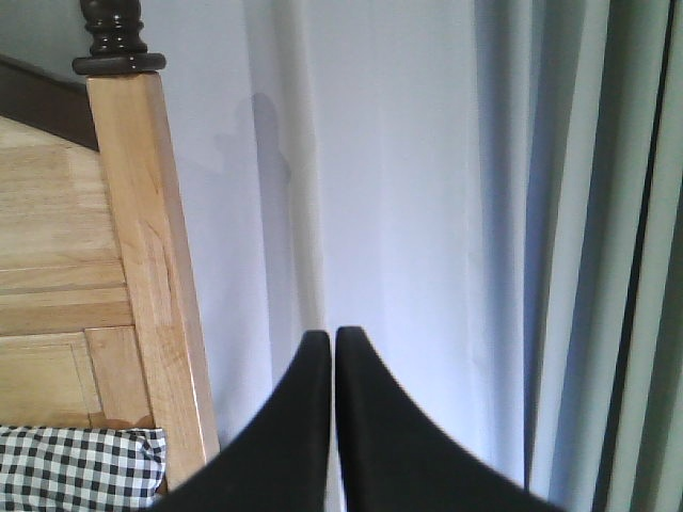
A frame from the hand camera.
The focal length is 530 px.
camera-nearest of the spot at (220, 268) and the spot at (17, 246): The spot at (17, 246).
